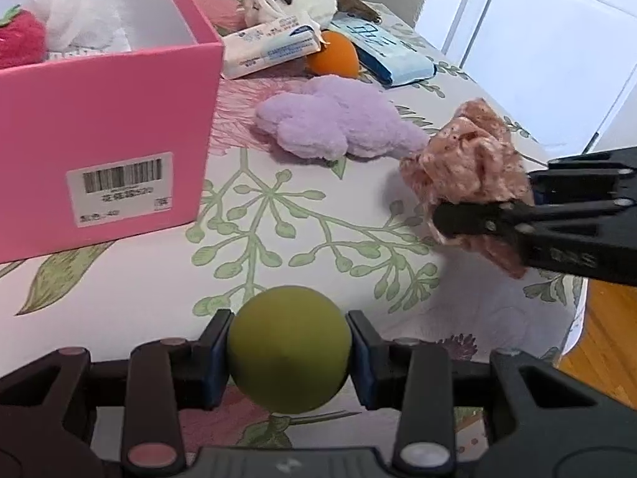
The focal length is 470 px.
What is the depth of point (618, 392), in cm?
96.7
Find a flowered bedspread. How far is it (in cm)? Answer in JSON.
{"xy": [340, 228], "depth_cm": 27.2}
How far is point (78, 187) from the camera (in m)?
0.192
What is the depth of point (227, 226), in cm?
25.5
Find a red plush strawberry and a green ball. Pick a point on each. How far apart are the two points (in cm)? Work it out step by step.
Red plush strawberry: at (15, 40), depth ≈ 28.9 cm
Green ball: at (288, 338), depth ≈ 11.1 cm
Difference across the image ≈ 25.8 cm
Depth difference = 28.9 - 11.1 = 17.8 cm
Distance = sqrt(difference across the image^2 + depth difference^2) = sqrt(25.8^2 + 17.8^2) = 31.3 cm
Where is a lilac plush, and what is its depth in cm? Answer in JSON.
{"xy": [340, 116], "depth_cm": 29.9}
